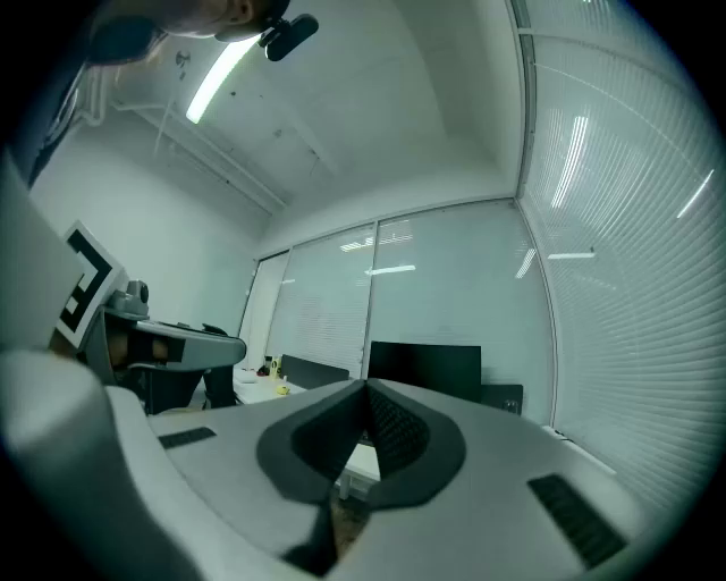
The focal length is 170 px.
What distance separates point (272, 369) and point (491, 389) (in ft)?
5.32

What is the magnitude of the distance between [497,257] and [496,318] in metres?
0.38

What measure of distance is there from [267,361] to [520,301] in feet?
6.45

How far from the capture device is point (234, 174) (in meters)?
2.04

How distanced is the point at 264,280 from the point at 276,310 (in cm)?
61.7

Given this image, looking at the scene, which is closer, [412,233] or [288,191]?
[412,233]

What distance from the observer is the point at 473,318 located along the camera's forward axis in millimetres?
862

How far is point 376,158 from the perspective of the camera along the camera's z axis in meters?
1.83

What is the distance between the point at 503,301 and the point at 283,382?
1627 millimetres

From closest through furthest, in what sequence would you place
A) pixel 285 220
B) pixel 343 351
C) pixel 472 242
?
pixel 472 242
pixel 343 351
pixel 285 220

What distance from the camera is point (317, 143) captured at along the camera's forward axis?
1670 millimetres

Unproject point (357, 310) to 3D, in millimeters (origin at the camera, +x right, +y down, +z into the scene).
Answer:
(-57, 131, 1254)

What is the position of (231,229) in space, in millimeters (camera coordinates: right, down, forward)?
(-2051, -965, 2158)

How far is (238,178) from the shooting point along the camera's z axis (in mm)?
2120

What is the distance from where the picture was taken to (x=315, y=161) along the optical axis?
6.447 feet

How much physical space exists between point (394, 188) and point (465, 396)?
5.622 ft

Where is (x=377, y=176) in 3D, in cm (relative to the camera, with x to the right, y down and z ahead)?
(12.8, -129.1, 169.2)

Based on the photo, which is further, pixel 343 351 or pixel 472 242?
pixel 343 351

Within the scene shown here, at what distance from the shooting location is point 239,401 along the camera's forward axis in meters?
0.75

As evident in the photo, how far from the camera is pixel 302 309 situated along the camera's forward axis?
1.54 m

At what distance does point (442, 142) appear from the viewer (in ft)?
4.66

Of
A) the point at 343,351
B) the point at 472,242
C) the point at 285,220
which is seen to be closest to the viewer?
the point at 472,242
